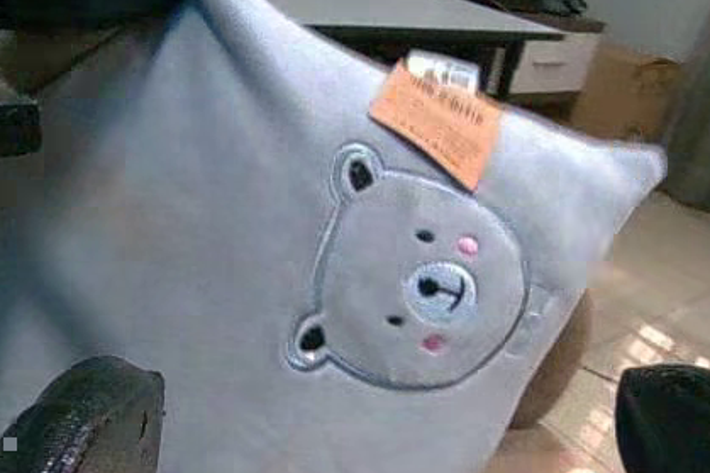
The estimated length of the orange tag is 4.3 centimetres.
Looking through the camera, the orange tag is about 22.7 centimetres away.
